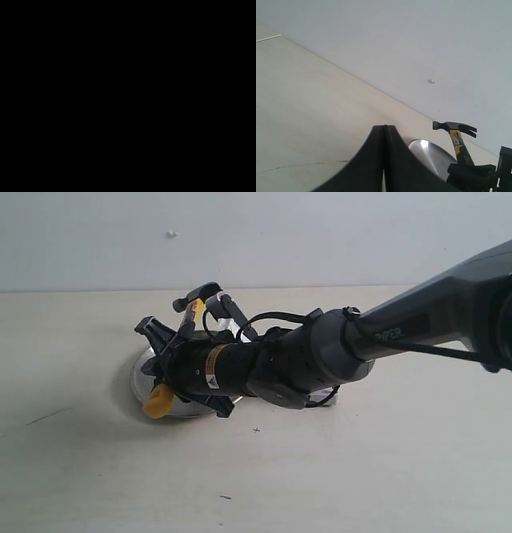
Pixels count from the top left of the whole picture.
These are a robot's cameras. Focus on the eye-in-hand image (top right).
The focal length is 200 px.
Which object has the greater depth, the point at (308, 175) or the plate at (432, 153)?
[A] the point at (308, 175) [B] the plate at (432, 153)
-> B
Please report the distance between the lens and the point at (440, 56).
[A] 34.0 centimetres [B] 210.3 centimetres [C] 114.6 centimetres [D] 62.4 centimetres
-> D
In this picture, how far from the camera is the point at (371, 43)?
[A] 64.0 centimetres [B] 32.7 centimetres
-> A
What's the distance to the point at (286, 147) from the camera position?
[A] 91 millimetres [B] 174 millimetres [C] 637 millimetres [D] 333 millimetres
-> D
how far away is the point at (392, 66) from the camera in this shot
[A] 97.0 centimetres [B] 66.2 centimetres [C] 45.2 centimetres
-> B
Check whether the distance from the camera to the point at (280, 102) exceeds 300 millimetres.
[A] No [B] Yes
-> B
